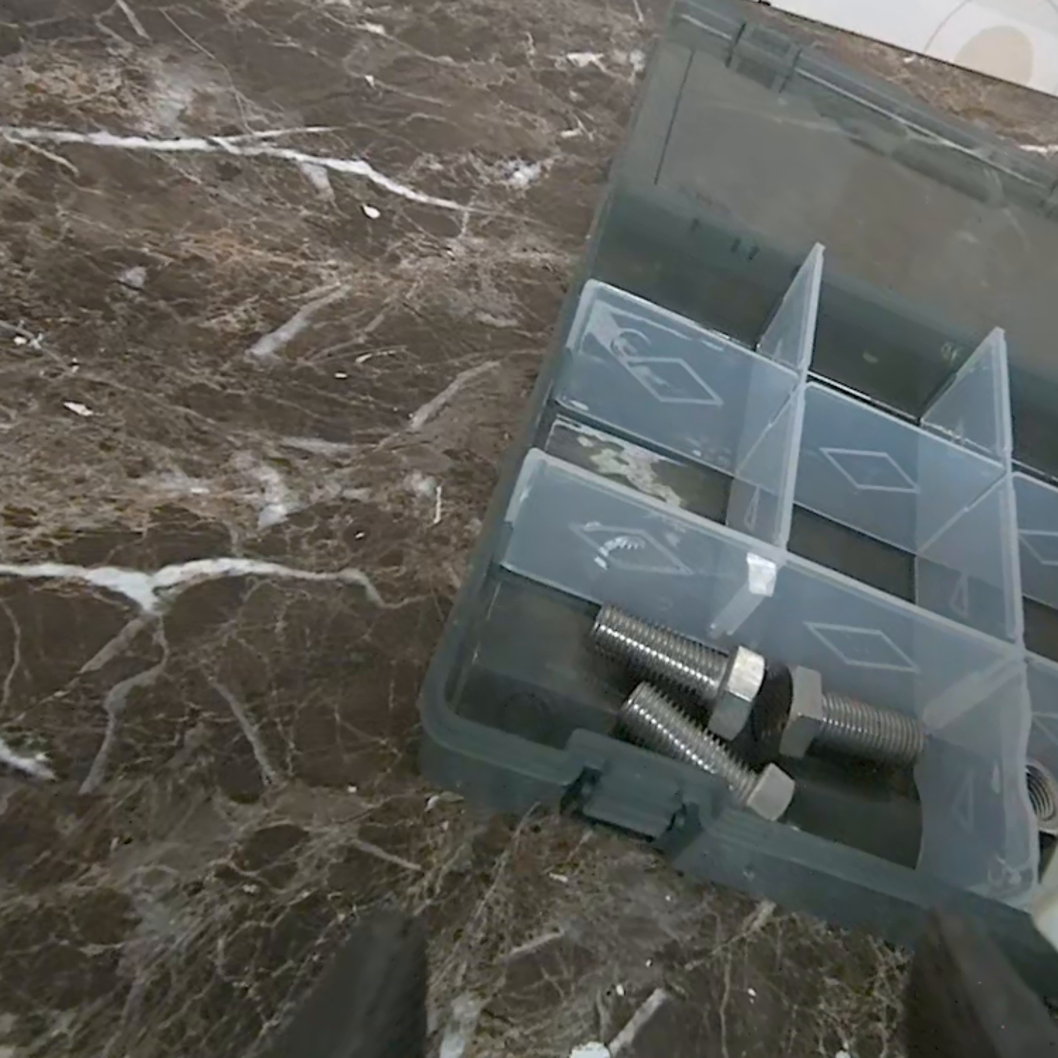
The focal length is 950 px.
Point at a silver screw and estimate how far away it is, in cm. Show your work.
Position in the image: (723, 675)
Endpoints: (593, 639), (754, 700)
Apparent size = sqrt((754 - 593)**2 + (700 - 639)**2) = 172 px
Physical size ~ 4.8 cm
Distance from the camera = focal length * physical size / apparent size = 950 * 4.8 / 172 = 26.5 cm
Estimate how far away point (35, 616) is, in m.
0.24
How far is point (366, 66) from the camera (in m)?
0.40
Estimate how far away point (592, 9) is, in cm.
47.9
